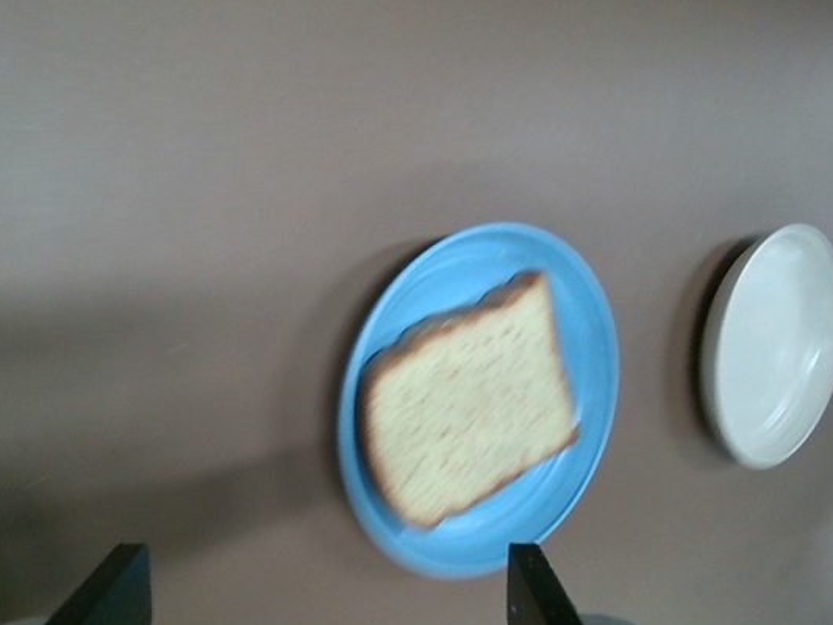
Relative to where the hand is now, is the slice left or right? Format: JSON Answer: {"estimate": "right"}
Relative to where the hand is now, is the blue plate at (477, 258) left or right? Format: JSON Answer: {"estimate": "right"}
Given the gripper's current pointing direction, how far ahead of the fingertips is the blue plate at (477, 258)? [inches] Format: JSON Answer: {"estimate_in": 7.5}
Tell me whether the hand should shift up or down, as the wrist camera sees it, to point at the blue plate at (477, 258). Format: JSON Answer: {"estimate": "up"}
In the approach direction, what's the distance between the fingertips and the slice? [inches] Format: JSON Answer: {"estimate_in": 7.0}
